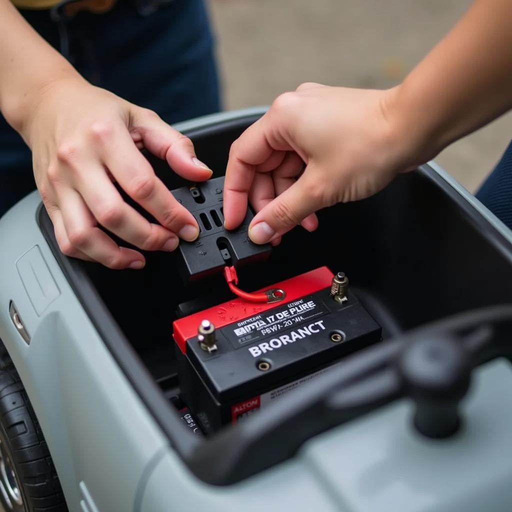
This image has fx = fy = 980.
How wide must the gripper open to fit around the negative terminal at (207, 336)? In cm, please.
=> 1.4 cm.
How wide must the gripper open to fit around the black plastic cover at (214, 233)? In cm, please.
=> 6.7 cm.
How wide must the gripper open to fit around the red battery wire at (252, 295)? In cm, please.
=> 0.7 cm.
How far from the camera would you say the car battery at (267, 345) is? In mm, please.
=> 759 mm.
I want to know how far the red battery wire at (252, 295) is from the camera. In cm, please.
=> 80.2 cm.
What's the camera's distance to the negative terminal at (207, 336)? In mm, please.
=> 744 mm.
